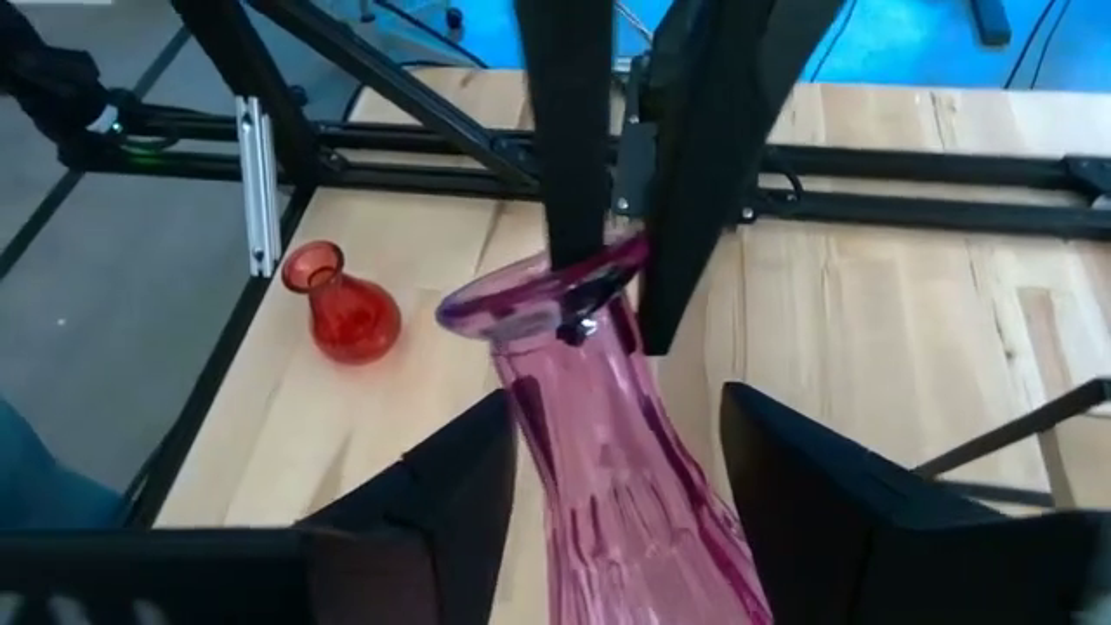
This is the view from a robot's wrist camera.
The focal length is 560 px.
Does the red vase at (356, 315) measure less than 0.1 m from side to side?
1. No
2. Yes
2
Report the depth value at the red vase at (356, 315).
1. 2.965 m
2. 0.429 m
3. 1.557 m
4. 0.817 m
2
What is the longest dimension of the red vase at (356, 315)?
1. 0.102 m
2. 0.211 m
1
